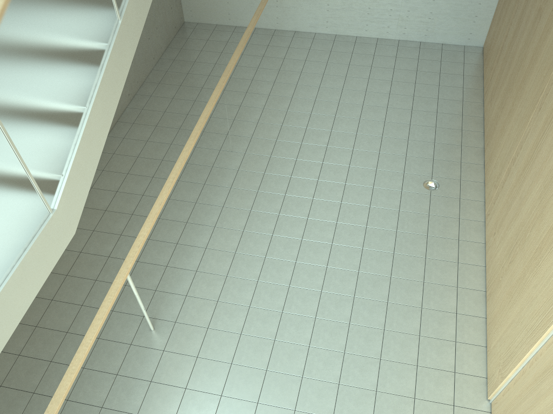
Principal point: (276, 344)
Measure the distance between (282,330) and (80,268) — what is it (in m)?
2.24

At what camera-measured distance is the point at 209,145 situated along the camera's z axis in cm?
576

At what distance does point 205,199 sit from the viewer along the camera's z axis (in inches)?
206

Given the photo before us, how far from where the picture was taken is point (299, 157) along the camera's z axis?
18.4 feet

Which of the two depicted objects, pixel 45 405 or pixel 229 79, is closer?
pixel 45 405

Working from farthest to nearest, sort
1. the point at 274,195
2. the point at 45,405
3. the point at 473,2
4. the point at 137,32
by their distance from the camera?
the point at 473,2 → the point at 274,195 → the point at 45,405 → the point at 137,32

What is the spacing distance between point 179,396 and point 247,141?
356cm

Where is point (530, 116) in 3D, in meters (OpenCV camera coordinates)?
(2.26, -2.03, 4.08)

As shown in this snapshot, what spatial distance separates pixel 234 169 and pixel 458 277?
2.88 m

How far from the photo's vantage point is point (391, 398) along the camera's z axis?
12.8ft

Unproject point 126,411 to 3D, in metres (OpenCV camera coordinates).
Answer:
(-1.28, 0.57, 3.89)

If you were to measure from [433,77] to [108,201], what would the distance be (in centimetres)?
478

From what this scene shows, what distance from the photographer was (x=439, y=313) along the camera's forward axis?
4339mm

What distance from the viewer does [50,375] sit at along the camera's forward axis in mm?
4092

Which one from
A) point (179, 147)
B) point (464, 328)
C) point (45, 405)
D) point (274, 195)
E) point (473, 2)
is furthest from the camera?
point (473, 2)

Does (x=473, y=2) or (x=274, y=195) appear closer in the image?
(x=274, y=195)

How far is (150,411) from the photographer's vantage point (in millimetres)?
3883

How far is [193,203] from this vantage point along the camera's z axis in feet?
17.1

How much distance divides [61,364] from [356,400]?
265 centimetres

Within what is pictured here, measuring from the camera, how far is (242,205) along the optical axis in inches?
204

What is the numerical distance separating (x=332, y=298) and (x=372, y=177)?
72.9 inches

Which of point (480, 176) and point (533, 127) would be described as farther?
point (480, 176)

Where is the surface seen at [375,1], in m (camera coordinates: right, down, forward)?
(1.44, -4.99, 6.66)
